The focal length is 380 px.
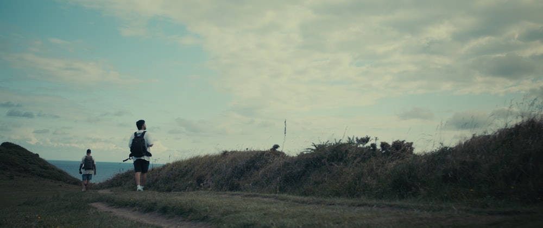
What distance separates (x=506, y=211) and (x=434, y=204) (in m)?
1.49

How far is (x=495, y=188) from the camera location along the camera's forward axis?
7504 mm

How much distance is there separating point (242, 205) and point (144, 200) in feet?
12.2

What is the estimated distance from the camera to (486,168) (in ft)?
26.6

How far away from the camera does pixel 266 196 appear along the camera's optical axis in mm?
11008

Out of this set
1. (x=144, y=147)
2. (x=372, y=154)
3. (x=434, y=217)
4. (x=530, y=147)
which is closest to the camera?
(x=434, y=217)

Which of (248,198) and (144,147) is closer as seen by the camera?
(248,198)

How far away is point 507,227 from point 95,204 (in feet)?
37.8

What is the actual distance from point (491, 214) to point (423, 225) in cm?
131

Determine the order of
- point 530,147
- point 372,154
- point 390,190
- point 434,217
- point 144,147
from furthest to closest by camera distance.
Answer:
point 144,147 > point 372,154 > point 390,190 > point 530,147 > point 434,217

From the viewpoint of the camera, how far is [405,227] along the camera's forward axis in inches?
217

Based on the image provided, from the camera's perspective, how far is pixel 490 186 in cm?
762

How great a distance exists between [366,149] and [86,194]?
10.6m

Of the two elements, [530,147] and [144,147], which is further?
[144,147]

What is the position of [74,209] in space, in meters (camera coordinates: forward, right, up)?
(11.57, -5.94, -2.87)

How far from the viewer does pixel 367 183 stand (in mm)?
10461

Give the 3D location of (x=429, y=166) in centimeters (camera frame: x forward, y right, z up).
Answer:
(956, 393, -131)

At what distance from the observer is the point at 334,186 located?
1123 cm

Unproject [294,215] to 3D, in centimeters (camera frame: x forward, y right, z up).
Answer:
(727, 43, -192)

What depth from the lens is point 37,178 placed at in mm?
24109

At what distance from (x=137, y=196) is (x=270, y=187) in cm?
454

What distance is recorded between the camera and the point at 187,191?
52.5 feet
